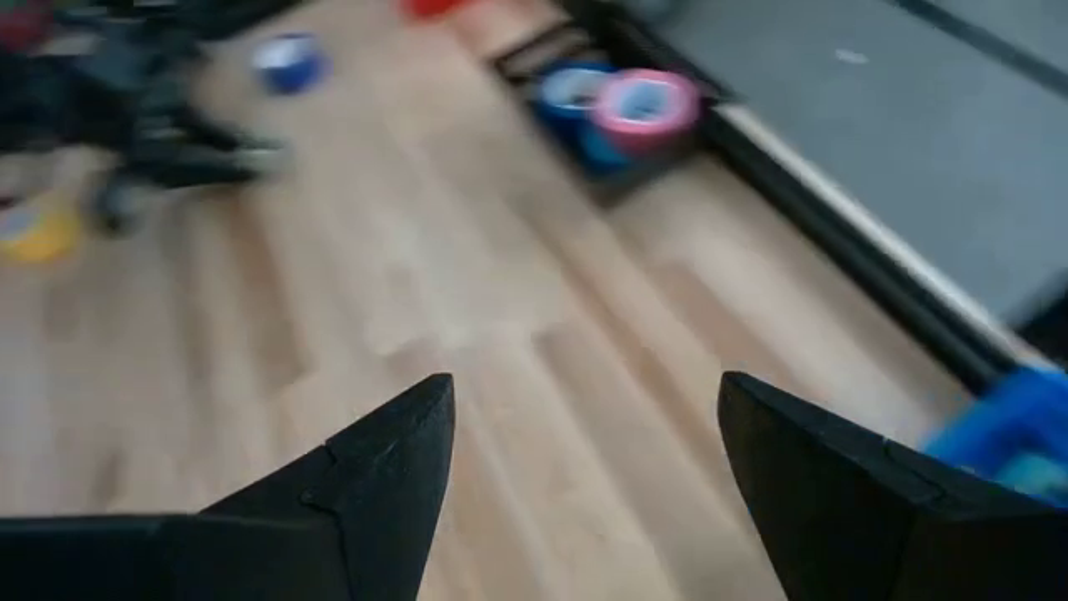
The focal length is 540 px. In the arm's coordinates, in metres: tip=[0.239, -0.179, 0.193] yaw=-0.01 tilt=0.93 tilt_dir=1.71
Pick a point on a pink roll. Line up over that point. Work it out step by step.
Pink roll: pixel (646, 109)
Going straight down, the gripper lands at: (640, 539)
Error right in the image ~ 0.029 m
Error up in the image ~ 0.259 m
Image right, in the arm's axes = (cos(yaw), sin(yaw)) = (cos(-0.01), sin(-0.01)) = (1.000, -0.010)
Image up, in the arm's axes = (-sin(yaw), cos(yaw)) = (0.010, 1.000)
Move = error right * image right + error up * image up = 0.029 * (1.000, -0.010) + 0.259 * (0.010, 1.000) = (0.032, 0.259) m
New position = tip + move = (0.239, -0.179) + (0.032, 0.259) = (0.271, 0.080) m
Length of the move = sqrt(0.032**2 + 0.259**2) = 0.261 m
Lined up before moving (within 0.02 m)? 0.261 >= 0.02, so no
